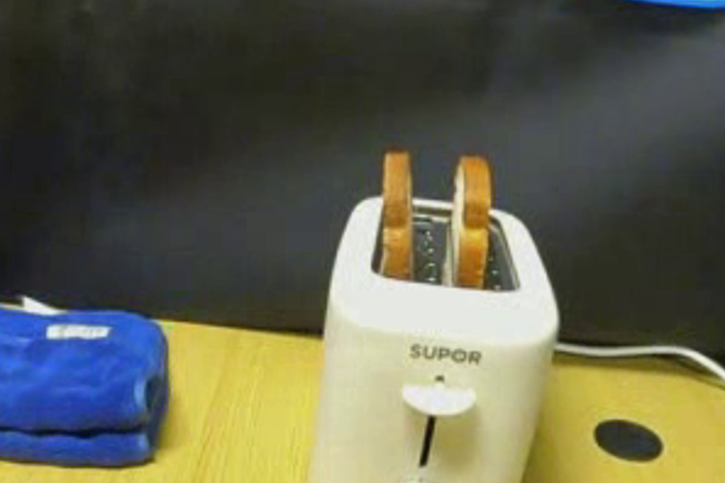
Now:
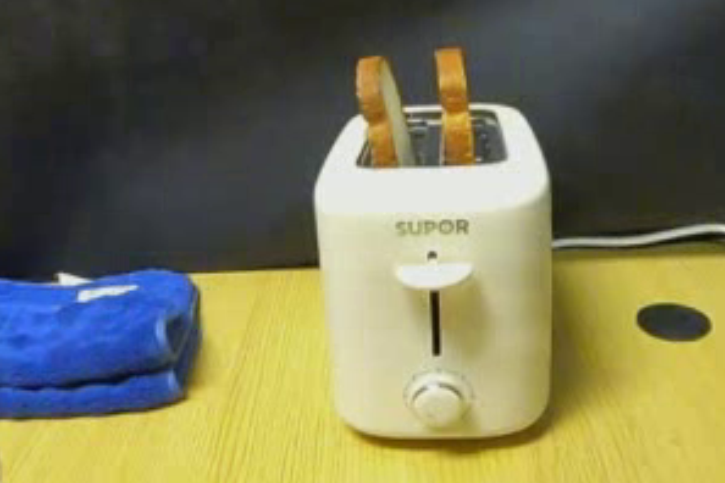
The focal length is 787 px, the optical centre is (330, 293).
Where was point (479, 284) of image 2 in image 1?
[479, 412]
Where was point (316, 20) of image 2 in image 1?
[336, 90]
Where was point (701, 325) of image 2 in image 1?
[653, 446]
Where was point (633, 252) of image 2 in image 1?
[595, 363]
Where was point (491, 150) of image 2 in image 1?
[498, 265]
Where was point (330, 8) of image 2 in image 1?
[353, 80]
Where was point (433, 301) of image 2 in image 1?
[431, 421]
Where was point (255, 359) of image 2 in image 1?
[224, 428]
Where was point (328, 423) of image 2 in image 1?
out of view
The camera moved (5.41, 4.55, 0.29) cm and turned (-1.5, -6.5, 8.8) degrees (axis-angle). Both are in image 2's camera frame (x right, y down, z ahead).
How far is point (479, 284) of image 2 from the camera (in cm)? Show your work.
Same point in image 1: (479, 412)
Lens distortion: too large to triangulate
Depth by eye ≈ 37.9 cm
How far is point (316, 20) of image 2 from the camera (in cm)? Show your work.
Same point in image 1: (336, 90)
Lens distortion: too large to triangulate
Depth by eye ≈ 58.4 cm
